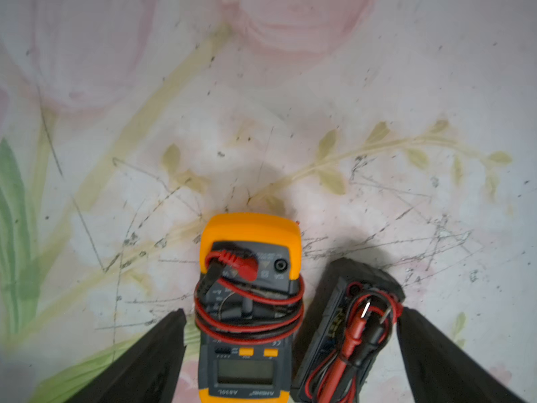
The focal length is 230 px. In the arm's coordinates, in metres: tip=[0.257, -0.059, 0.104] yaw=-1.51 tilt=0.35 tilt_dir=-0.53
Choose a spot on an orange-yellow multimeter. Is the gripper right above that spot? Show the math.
Orange-yellow multimeter: at (249, 308)
Where the gripper would land: (278, 268)
Error right in the picture ~ -0.018 m
Error up in the picture ~ -0.024 m
Picture right, in the arm's axes = (cos(yaw), sin(yaw)) = (cos(-1.51), sin(-1.51)) = (0.061, -0.998)
Picture up, in the arm's axes = (-sin(yaw), cos(yaw)) = (0.998, 0.061)
Move = error right * picture right + error up * picture up = -0.018 * (0.061, -0.998) + (-0.024) * (0.998, 0.061) = (-0.025, 0.016) m
New position = tip + move = (0.257, -0.059) + (-0.025, 0.016) = (0.232, -0.043) m
Length of the move = sqrt((-0.025)**2 + 0.016**2) = 0.030 m
Lined up (within 0.02 m)? 0.030 >= 0.02, so no
